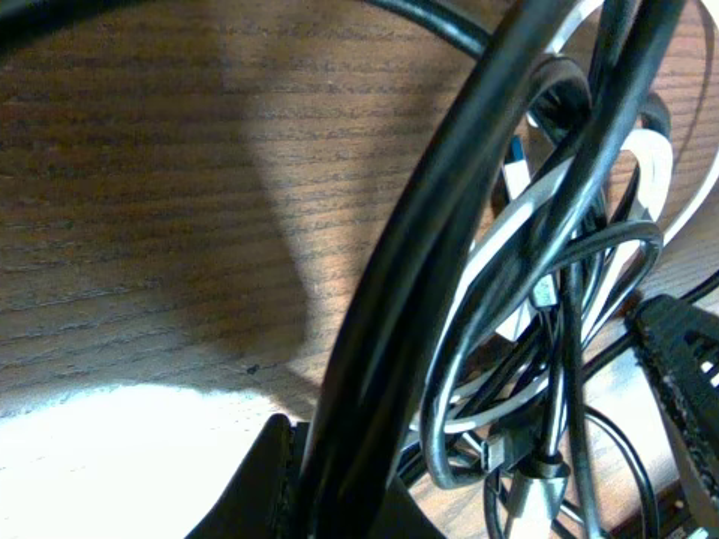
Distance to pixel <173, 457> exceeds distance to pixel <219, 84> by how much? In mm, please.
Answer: 28 mm
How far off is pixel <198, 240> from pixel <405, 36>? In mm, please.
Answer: 48 mm
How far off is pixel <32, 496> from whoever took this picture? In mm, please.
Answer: 81 mm
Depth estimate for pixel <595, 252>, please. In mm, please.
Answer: 112 mm
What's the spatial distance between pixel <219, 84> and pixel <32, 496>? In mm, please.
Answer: 78 mm
